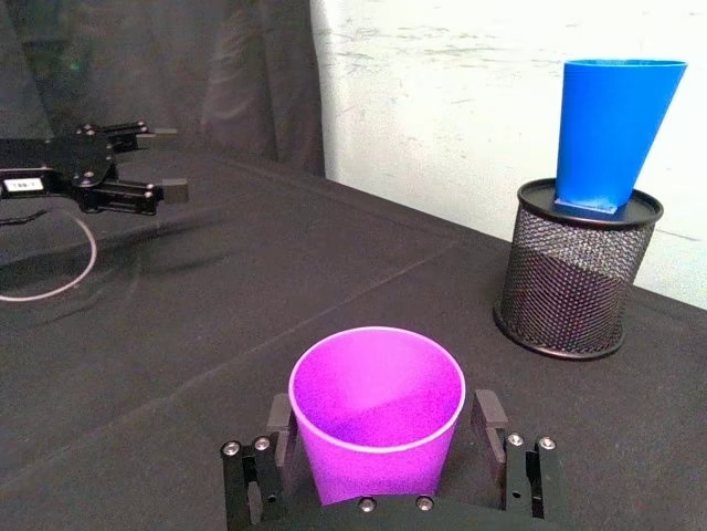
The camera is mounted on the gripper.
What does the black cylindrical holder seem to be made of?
Metal mesh
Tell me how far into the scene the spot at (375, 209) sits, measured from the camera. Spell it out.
fifty-four centimetres
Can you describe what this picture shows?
A purple cup sits between the gripper's fingers on a black cloth surface, with a blue cup on top of a black mesh holder near a white wall and another robot gripper off to the left.
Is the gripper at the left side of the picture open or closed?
Open
